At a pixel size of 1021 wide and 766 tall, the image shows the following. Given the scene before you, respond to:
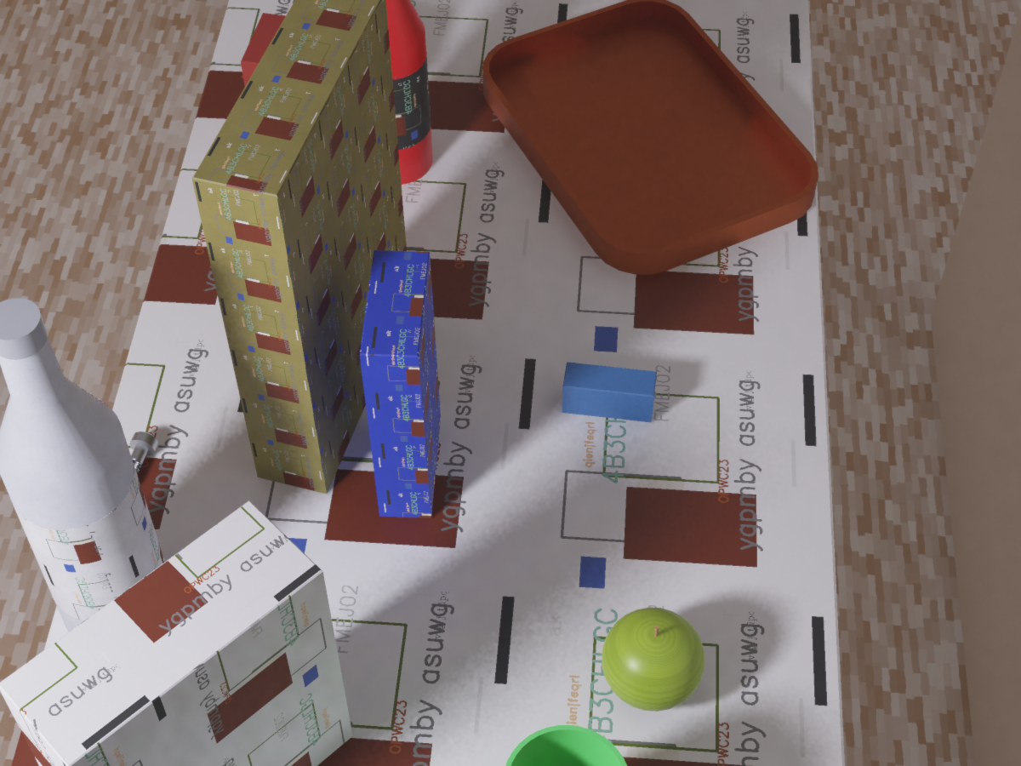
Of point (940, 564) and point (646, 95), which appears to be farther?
point (940, 564)

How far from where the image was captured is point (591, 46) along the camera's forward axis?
1.50 meters

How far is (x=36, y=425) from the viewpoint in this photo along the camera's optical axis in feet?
3.14

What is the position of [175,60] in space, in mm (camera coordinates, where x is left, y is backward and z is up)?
(551, -2753, 532)

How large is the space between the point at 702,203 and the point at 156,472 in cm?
49.3

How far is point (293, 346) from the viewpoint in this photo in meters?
1.07

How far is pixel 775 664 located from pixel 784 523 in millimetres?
114

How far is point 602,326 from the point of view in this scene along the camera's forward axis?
129.9cm

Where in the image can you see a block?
(608, 391)

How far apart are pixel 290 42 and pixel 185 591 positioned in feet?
1.16

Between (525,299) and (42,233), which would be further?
(42,233)

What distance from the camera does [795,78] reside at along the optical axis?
1.47m

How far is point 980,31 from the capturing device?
2782mm

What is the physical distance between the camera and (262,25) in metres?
1.43

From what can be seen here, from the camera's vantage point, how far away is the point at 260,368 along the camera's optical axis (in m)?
1.10

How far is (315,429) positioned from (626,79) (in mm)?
502

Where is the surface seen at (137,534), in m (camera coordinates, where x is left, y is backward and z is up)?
(0.235, -1.054, -0.096)

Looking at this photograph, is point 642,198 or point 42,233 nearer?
point 642,198
